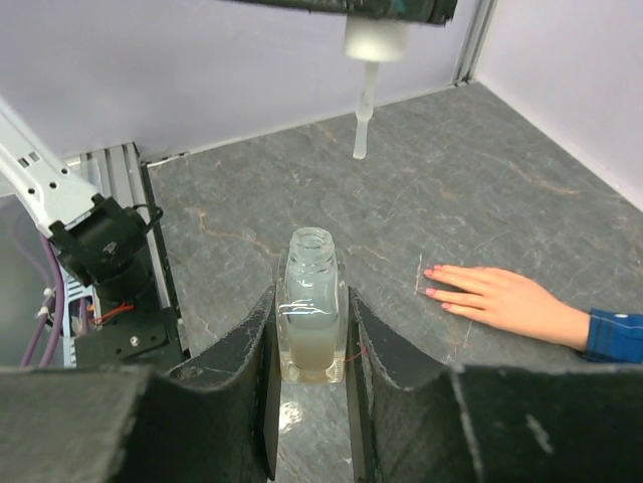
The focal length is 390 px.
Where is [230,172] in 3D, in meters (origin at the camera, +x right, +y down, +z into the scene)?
(-0.149, -0.117, 0.659)

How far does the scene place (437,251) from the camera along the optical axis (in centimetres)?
56.1

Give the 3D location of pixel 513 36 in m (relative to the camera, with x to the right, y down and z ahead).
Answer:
(0.379, -0.401, 0.759)

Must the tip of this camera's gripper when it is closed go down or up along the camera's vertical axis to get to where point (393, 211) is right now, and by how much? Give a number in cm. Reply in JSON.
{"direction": "up", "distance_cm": 6.8}

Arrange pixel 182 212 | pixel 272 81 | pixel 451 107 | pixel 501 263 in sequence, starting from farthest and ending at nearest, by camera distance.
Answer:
pixel 451 107 → pixel 272 81 → pixel 182 212 → pixel 501 263

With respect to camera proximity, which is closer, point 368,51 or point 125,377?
point 125,377

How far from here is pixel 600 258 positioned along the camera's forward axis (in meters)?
0.56

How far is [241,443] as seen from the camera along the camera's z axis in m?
0.06

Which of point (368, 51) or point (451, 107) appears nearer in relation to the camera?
point (368, 51)

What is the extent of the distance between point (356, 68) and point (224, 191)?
38.0 centimetres

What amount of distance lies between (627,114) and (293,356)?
2.431ft

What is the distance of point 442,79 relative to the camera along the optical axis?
89.2 centimetres

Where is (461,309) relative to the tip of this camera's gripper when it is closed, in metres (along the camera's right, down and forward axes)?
(0.178, 0.063, 0.338)

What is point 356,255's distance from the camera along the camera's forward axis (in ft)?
1.82

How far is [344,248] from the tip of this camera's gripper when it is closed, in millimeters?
416

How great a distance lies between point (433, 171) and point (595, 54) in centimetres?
31.9

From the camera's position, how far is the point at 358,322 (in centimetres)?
11.7

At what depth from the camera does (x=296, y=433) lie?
41.2cm

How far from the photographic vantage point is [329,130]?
732 millimetres

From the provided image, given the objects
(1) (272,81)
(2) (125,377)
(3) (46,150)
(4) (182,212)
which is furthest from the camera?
(1) (272,81)

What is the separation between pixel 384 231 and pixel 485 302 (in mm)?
173

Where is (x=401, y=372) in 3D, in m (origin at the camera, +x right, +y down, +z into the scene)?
(0.017, 0.027, 0.080)

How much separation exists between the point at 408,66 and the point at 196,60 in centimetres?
44.3

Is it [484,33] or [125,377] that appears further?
[484,33]

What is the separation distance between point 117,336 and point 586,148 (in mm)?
800

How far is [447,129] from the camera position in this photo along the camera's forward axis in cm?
73.9

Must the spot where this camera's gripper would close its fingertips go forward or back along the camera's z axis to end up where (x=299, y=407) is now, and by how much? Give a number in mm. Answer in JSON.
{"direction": "forward", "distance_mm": 279}
